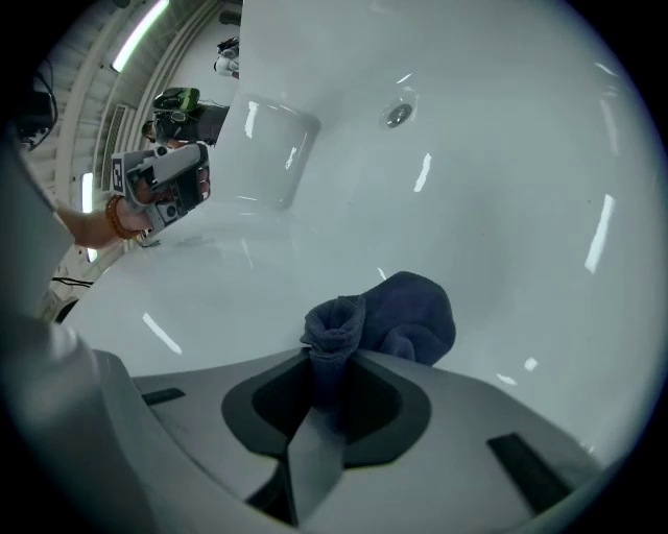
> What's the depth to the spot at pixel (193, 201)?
Roughly 21.1 cm
